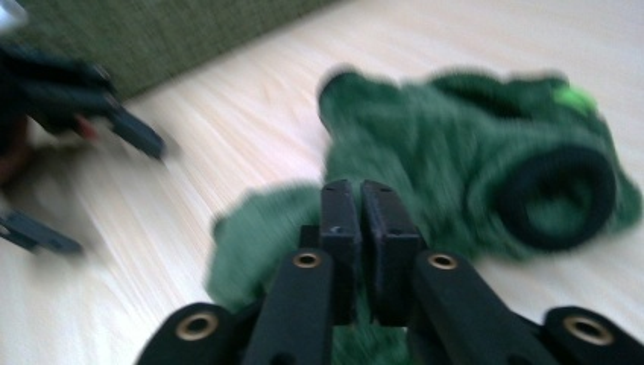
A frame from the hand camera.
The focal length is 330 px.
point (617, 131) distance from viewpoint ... 0.22 metres
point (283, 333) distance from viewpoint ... 0.05 metres
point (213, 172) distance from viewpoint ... 0.23 metres
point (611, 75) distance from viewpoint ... 0.25 metres
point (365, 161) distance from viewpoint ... 0.16 metres
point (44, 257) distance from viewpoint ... 0.21 metres
